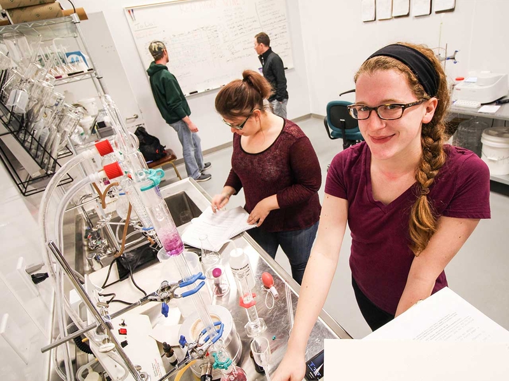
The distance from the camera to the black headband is 64.6 cm.
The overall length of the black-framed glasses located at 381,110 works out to 14.6 cm.
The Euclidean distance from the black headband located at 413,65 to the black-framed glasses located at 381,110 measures 10.1 cm.
